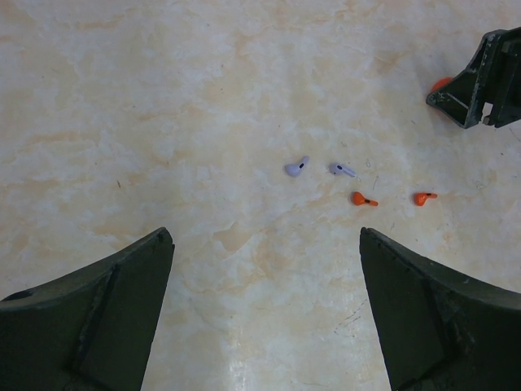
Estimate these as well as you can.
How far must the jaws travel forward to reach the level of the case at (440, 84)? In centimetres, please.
29.9
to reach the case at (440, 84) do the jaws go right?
Yes
